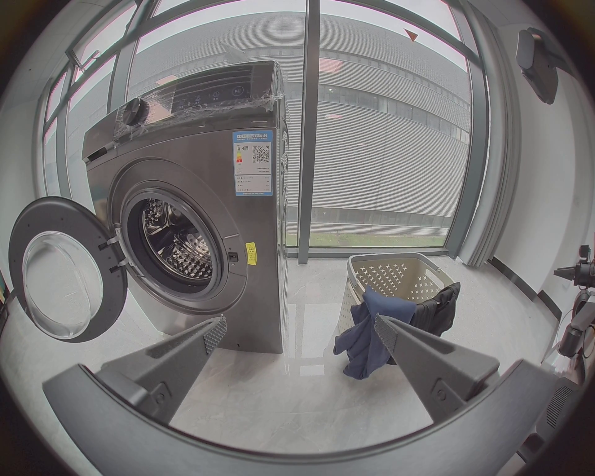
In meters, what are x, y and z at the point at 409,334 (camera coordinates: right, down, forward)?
(0.058, 0.050, 0.064)

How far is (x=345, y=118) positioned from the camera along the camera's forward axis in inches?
33.05

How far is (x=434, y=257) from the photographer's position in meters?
1.218

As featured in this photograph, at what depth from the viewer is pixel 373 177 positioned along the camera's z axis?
101.4 cm

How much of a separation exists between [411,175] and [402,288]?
86.1 centimetres

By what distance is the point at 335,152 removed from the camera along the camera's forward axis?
939mm

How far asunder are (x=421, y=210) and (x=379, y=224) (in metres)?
0.423

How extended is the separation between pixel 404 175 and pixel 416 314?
1036mm

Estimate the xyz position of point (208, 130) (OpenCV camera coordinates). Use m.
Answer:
(-0.148, -0.180, 0.220)

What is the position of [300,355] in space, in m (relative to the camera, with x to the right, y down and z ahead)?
(0.016, 0.468, 0.549)

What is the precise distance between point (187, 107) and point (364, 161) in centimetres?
104.1

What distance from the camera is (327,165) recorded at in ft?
3.212

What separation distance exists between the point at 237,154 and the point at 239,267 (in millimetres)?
239

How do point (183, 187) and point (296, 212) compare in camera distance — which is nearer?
point (183, 187)

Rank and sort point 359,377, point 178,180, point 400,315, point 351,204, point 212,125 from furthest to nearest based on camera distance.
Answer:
point 351,204 > point 359,377 > point 400,315 > point 178,180 > point 212,125

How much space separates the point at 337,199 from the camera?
108.4cm

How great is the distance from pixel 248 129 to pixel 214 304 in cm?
44.6

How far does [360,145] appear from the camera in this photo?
3.010 ft

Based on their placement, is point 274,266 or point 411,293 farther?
point 411,293

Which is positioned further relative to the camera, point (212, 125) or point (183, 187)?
point (183, 187)

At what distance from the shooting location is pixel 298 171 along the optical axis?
92.1 cm

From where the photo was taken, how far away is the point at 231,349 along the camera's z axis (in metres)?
0.535

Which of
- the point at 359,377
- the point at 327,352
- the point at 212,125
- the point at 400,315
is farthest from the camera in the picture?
the point at 327,352
